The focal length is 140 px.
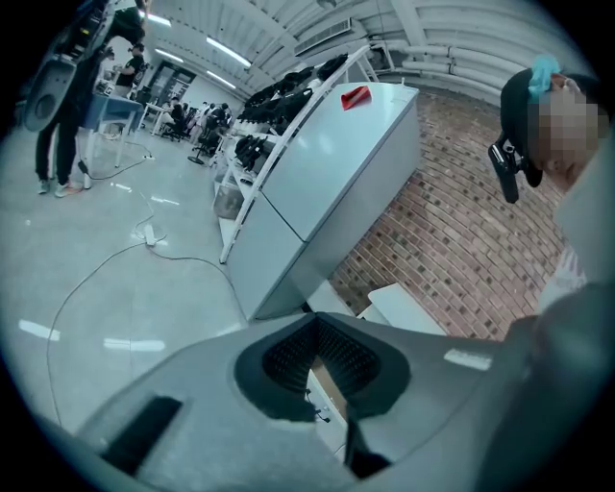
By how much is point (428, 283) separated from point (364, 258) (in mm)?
456

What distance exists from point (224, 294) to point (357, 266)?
96.5 cm

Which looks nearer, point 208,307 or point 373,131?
point 373,131

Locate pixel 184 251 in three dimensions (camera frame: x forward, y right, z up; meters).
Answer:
(0.885, -0.978, -0.069)

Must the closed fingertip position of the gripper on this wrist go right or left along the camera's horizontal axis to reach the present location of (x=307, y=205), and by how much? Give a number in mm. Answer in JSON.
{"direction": "left", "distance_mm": 31}

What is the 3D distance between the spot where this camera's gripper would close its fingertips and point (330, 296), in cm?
107.2

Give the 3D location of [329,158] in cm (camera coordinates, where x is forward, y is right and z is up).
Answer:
(57.5, 6.8, 36.4)

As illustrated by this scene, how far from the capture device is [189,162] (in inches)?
89.04

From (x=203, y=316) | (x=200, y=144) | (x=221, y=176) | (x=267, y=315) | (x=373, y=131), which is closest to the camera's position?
(x=373, y=131)

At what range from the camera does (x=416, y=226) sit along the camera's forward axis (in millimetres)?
833

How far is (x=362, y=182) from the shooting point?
0.573 metres

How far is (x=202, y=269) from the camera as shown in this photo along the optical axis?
0.889 m

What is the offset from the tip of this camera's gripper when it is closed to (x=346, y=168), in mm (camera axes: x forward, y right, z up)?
(410, 119, 338)

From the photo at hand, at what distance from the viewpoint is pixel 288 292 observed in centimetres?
85.8

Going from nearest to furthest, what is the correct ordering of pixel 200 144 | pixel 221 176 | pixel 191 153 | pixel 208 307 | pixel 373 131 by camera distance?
pixel 373 131 → pixel 208 307 → pixel 221 176 → pixel 191 153 → pixel 200 144

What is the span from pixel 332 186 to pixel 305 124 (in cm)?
52.7

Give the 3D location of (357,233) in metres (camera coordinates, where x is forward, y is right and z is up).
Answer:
(0.894, 0.281, 0.058)

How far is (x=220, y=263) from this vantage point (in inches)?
41.08

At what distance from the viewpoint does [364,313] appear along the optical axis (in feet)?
1.484

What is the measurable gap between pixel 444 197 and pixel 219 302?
5.269ft

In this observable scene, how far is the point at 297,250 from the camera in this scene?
61.9cm

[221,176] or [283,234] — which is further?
[221,176]

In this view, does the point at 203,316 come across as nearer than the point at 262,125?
Yes

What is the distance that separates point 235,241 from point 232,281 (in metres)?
0.287

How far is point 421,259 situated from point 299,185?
2.763 feet

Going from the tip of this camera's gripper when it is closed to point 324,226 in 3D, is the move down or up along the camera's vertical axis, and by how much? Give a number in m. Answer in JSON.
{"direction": "up", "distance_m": 0.122}

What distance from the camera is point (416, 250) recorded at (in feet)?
2.670
